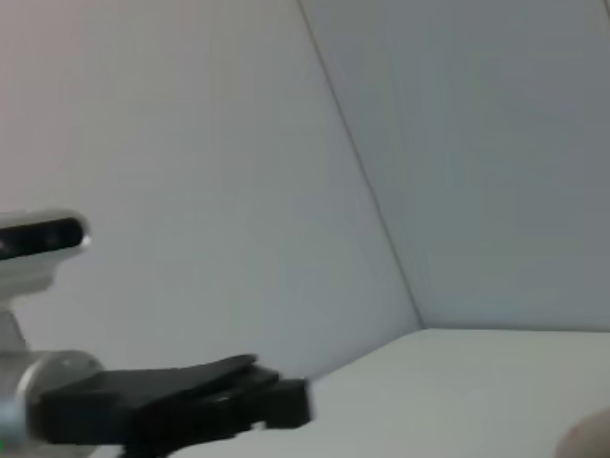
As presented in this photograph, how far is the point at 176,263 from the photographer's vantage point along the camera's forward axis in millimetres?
933

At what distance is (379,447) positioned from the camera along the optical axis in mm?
698

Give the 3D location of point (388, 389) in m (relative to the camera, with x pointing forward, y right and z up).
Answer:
(0.838, 0.074, -0.141)

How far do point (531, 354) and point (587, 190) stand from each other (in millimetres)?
150

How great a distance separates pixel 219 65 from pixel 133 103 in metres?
0.094

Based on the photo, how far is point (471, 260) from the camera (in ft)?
2.921

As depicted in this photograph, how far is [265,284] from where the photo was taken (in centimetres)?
96.5

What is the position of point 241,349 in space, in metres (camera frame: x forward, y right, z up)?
(0.950, -0.062, -0.119)

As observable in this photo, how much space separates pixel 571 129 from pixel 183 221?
0.397 m

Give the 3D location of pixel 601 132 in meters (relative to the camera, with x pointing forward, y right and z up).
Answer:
(0.684, 0.214, 0.070)

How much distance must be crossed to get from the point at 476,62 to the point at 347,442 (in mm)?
323

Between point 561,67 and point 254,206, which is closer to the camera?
point 561,67

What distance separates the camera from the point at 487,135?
31.52 inches

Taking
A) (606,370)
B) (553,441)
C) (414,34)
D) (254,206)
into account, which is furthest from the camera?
(254,206)

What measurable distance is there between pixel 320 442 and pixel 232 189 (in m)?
0.300

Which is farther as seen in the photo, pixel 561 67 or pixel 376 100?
pixel 376 100

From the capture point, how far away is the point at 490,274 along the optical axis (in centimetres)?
87.3

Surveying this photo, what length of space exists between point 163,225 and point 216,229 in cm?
5.1

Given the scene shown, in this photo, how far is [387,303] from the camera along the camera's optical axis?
1012mm

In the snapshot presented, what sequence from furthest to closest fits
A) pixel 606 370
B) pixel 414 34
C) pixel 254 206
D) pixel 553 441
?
pixel 254 206
pixel 414 34
pixel 606 370
pixel 553 441

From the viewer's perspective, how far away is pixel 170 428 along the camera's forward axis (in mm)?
454

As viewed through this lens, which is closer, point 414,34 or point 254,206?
point 414,34

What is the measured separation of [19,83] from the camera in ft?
2.936
